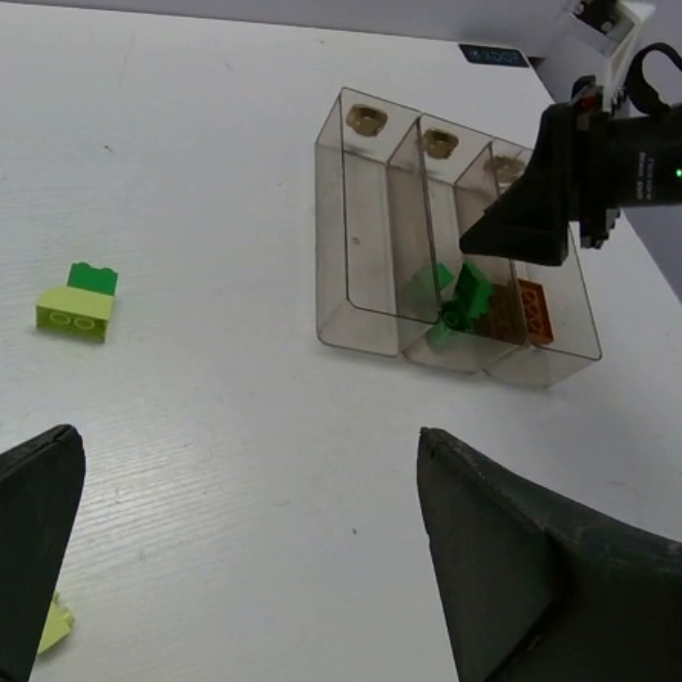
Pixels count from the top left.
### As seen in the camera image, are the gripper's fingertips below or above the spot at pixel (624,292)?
In the camera image, the gripper's fingertips are below the spot at pixel (624,292).

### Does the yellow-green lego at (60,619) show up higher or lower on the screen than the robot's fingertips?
In the 2D image, the yellow-green lego at (60,619) appears lower than the robot's fingertips.

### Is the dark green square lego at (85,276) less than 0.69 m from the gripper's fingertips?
yep

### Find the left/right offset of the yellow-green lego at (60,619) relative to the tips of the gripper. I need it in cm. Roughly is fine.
Maybe 11 cm to the left.

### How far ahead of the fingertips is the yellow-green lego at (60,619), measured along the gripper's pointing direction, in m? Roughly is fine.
0.02 m ahead.

